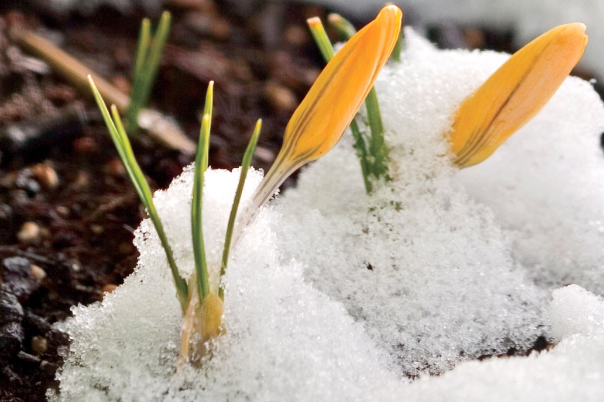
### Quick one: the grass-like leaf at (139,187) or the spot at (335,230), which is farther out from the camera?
The spot at (335,230), by depth.

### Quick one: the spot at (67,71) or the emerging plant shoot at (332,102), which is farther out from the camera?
The spot at (67,71), by depth.

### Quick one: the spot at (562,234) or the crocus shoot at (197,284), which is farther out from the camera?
The spot at (562,234), by depth.

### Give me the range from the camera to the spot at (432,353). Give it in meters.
0.261 meters or so.

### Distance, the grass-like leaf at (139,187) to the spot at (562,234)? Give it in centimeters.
Around 10.9 centimeters.

